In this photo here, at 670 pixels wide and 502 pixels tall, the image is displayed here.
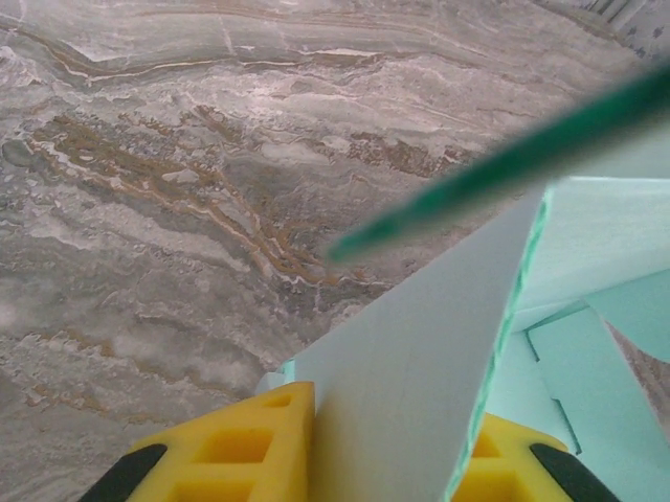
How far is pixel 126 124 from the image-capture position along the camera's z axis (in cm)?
20.2

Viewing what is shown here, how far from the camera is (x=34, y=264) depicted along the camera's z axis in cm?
15.7

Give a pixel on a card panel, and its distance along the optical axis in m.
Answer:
(419, 335), 0.063 m

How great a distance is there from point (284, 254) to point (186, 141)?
0.257 ft

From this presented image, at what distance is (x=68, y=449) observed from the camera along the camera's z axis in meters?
0.134

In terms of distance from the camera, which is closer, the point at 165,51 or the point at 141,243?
the point at 141,243

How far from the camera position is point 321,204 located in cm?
22.1

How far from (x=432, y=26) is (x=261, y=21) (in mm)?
165

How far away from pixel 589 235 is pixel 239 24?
0.852 feet

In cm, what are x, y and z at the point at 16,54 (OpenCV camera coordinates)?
(-15.8, -9.6, 19.9)

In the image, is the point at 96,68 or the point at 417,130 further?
the point at 417,130

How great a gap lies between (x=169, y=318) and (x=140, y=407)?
0.113 feet

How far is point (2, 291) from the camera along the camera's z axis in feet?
0.488

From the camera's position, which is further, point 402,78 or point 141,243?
point 402,78

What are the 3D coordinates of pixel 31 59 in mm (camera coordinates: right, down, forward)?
(-152, -95, 201)

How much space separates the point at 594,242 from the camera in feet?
0.335

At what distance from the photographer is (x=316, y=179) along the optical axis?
22.8cm

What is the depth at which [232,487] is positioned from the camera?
58 millimetres
